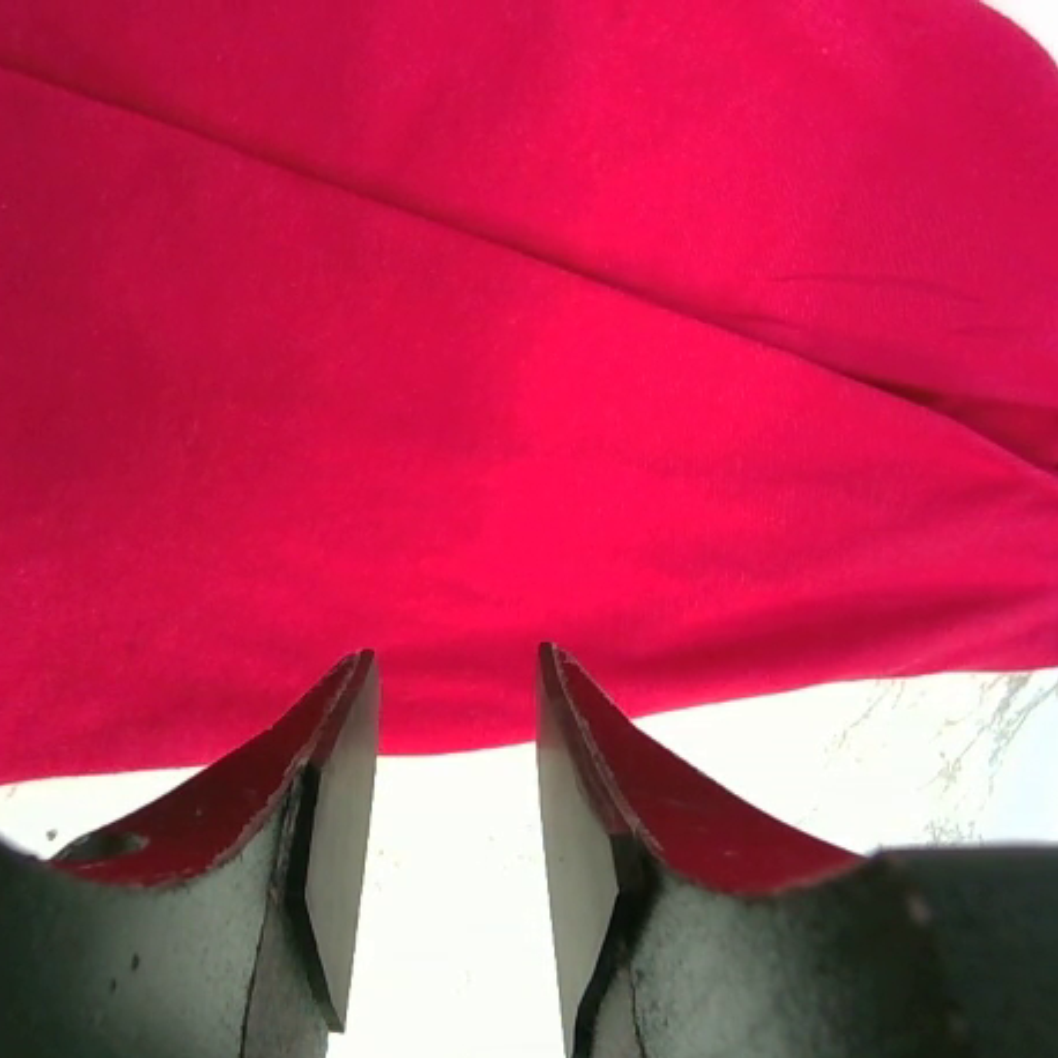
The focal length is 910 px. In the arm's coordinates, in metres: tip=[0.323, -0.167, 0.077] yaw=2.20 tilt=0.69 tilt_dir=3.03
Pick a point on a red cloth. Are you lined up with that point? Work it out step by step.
Red cloth: at (728, 347)
Going straight down, the gripper lands at: (309, 543)
Error right in the image ≈ 0.114 m
Error up in the image ≈ 0.034 m
Image right, in the arm's axes = (cos(yaw), sin(yaw)) = (cos(2.20), sin(2.20)) = (-0.589, 0.808)
Image up, in the arm's axes = (-sin(yaw), cos(yaw)) = (-0.808, -0.589)
Move = error right × image right + error up × image up = 0.114 × (-0.589, 0.808) + 0.034 × (-0.808, -0.589) = (-0.095, 0.072) m
New position = tip + move = (0.323, -0.167) + (-0.095, 0.072) = (0.228, -0.095) m
Length of the move = √((-0.095)² + 0.072²) = 0.119 m
Lined up (within 0.02 m)? 0.119 ≥ 0.02, so no
